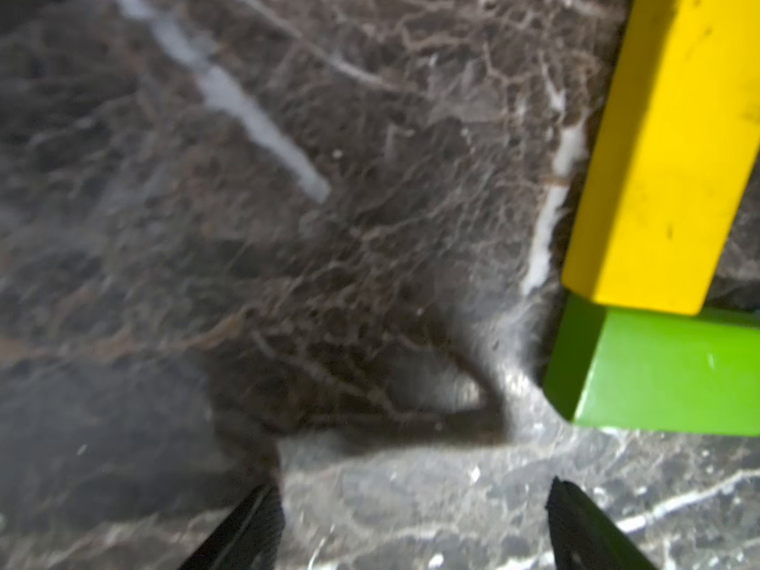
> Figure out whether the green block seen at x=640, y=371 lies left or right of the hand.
right
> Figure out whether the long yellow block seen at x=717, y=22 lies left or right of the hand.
right
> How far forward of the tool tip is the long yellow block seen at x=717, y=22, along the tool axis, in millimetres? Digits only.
21
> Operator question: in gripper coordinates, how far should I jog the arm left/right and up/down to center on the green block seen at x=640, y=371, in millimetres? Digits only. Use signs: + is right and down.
(55, -32)
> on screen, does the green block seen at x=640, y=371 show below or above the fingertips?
above
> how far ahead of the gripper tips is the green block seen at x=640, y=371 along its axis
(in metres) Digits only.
0.008
